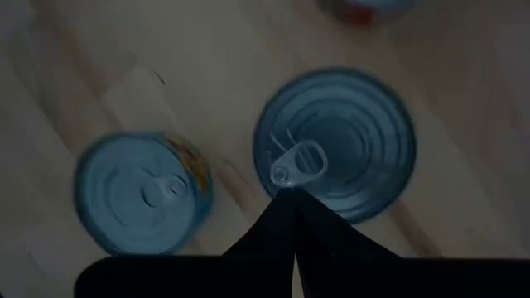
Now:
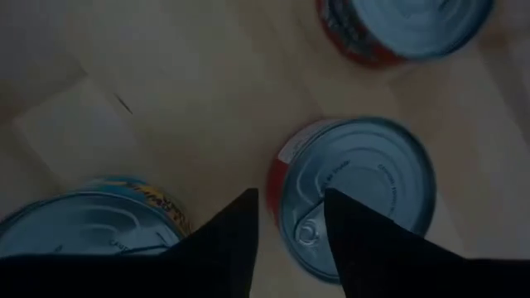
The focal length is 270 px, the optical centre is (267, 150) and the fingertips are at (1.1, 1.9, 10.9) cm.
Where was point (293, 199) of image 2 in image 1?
[267, 145]
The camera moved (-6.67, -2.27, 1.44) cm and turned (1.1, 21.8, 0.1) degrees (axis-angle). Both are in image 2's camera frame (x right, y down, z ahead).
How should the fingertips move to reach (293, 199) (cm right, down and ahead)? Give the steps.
In image 1: (267, 145)
Lens distortion: small
Corrected for the turn = (267, 145) rotated by (-1.1, -21.8, -0.1) degrees = (159, 150)
Parallax in x = 159 − 293 = -134 px
Pixels from centre = 159 − 267 = -108 px
Depth = (focal length × move right − pixels from centre × move ahead) / parallax = (270 × (-6.67) − (-108) × 1.44) / (-134) = (-1800.9 − (-155.52)) / (-134) = -1645.38 / (-134) = 12.3 cm
Right of the camera = (x − centre x) × depth / focal length = (293 − 267) × 12.3 / 270 = 1.2 cm
Down from the camera = (y − centre y) × depth / focal length = (199 − 150) × 12.3 / 270 = 2.2 cm
From the fingertips = (right, down, depth) − fingertips = (1.2, 2.2, 12.3) − (1.1, 1.9, 10.9) = (0.1, 0.3, 1.4) cm
Between the fingers? maybe
